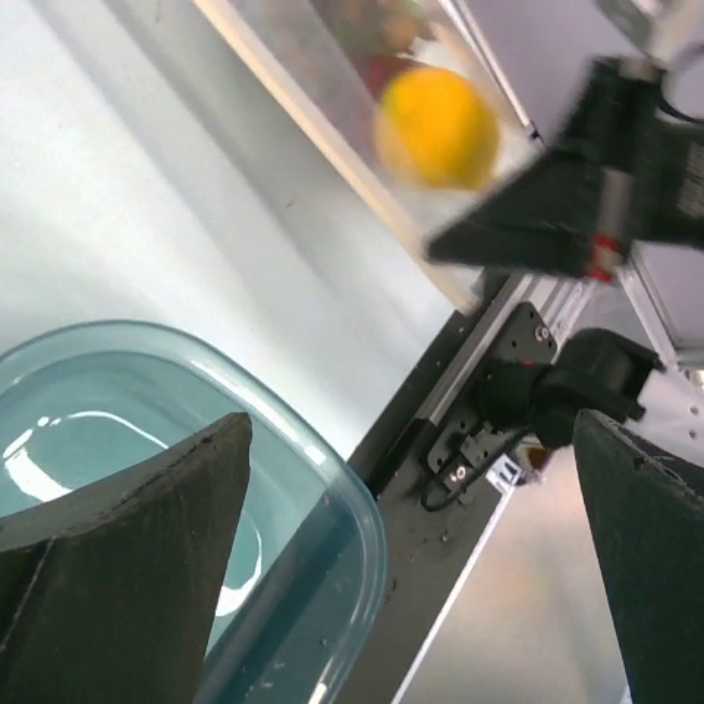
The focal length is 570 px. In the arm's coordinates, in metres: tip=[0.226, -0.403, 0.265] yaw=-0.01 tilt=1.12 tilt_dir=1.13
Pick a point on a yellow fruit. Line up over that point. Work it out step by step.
Yellow fruit: pixel (437, 128)
Where the gripper would land: (141, 407)
Offset right in the picture ≈ 0.107 m
Offset up in the picture ≈ 0.147 m
Picture right, in the arm's axes = (cos(yaw), sin(yaw)) = (cos(-0.01), sin(-0.01)) = (1.000, -0.010)
Picture up, in the arm's axes = (-sin(yaw), cos(yaw)) = (0.010, 1.000)
Move = offset right · picture right + offset up · picture up = 0.107 · (1.000, -0.010) + 0.147 · (0.010, 1.000) = (0.108, 0.146) m
Target = tip + move = (0.226, -0.403) + (0.108, 0.146) = (0.334, -0.257) m
Distance to move = √(0.108² + 0.146²) = 0.182 m
Already lined up (within 0.02 m)? 0.182 ≥ 0.02, so no
